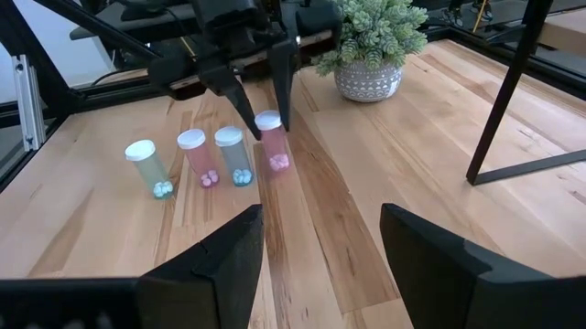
is the pink bottle seen at <273, 150> left of the jaws
Answer: Yep.
Test item: indicate whether the bushy green plant seen at <372, 33> is located left or right of the gripper.
Answer: Right.
In the approach direction, what's the distance between the fingertips and the bushy green plant seen at <372, 33>?
Answer: Around 10.8 inches.
